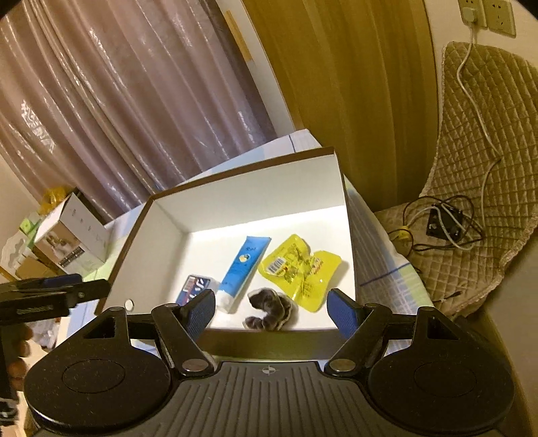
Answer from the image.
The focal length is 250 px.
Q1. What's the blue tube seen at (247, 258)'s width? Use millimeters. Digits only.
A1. 34

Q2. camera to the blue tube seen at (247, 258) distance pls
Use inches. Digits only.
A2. 15.4

